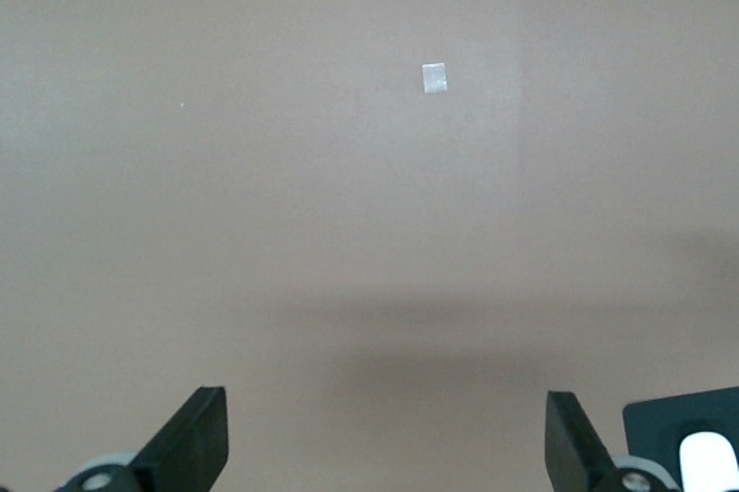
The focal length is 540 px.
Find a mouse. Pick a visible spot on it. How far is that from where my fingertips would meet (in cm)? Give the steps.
Where the fingertips would meet: pixel (388, 402), depth ≈ 16.4 cm
Mouse: pixel (708, 467), depth ≈ 56.8 cm
Ahead = object depth - fingertip depth = 56.8 - 16.4 = 40.4 cm
Right of the fingertips ≈ 31.4 cm
Down from the fingertips ≈ 22.4 cm
Total distance = √(ahead² + right² + down²) = √(40.4² + 31.4² + 22.4²) = 55.9 cm
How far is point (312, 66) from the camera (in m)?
0.59
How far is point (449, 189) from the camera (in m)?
0.59
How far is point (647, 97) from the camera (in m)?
0.57
